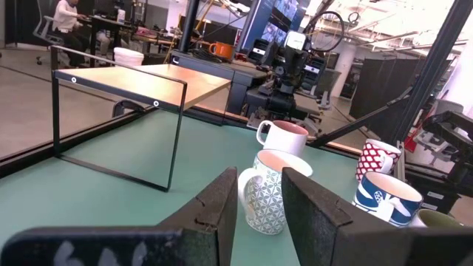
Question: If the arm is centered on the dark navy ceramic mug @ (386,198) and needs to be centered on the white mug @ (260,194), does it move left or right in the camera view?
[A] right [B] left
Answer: B

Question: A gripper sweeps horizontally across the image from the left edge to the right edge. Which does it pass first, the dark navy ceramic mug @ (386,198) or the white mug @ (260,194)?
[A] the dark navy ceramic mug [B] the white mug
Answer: B

